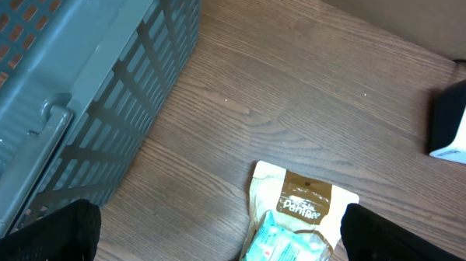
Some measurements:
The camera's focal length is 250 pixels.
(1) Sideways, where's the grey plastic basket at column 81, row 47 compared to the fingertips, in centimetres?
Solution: Just about 23.3 cm left.
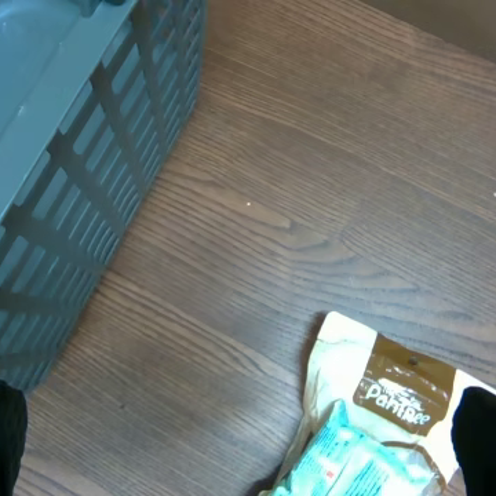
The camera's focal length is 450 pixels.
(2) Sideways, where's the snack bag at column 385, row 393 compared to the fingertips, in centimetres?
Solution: Just about 11.9 cm right.
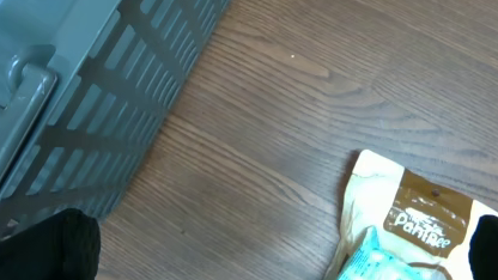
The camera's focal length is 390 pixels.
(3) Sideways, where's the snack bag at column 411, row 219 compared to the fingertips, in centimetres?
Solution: Just about 11.9 cm right.
